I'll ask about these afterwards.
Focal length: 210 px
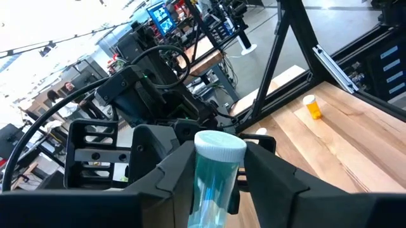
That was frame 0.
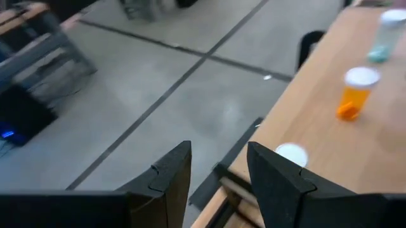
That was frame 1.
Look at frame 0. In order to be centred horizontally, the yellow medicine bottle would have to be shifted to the left.
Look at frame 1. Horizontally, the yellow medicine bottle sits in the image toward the right.
